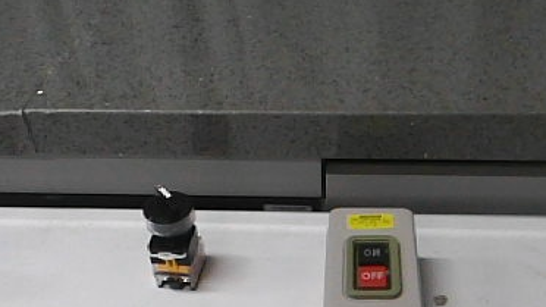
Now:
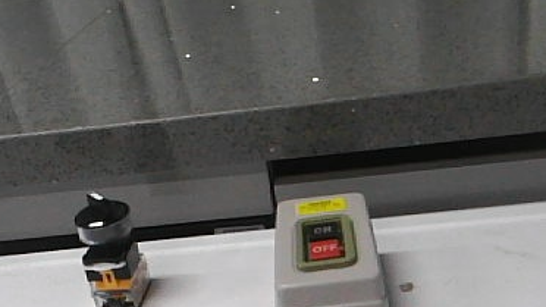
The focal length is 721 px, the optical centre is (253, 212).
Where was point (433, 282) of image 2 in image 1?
[466, 298]
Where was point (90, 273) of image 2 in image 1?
[154, 259]
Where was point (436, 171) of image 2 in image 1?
[482, 178]
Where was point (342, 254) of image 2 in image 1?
[388, 285]
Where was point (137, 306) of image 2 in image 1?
[193, 286]
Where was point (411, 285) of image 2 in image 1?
[445, 298]
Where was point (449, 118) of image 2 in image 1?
[504, 140]
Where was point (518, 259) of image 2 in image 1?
out of view
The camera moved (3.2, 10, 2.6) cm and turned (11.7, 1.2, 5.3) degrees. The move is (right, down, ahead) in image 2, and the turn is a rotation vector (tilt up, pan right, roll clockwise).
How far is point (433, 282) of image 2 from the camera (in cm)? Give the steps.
Same point in image 1: (466, 298)
Lens distortion: small
Without the rotation = (466, 298) rotated by (-11.7, -1.2, -5.3) degrees = (473, 431)
Shift in y = 431 − 282 = 149 px
Pixels from centre = 431 − 212 = 219 px
Depth = (focal length × move down − pixels from centre × move ahead) ÷ shift = (721 × 10 − 219 × 2.6) ÷ 149 = (7210 − 569.4) ÷ 149 = 6640.6 ÷ 149 = 44.6 cm
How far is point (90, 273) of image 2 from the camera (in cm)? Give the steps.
Same point in image 1: (154, 259)
Lens distortion: small
Without the rotation = (154, 259) rotated by (-11.7, -1.2, -5.3) degrees = (147, 421)
Shift in y = 421 − 273 = 148 px
Pixels from centre = 421 − 212 = 209 px
Depth = (focal length × move down − pixels from centre × move ahead) ÷ shift = (721 × 10 − 209 × 2.6) ÷ 148 = (7210 − 543.4) ÷ 148 = 6666.6 ÷ 148 = 45.0 cm
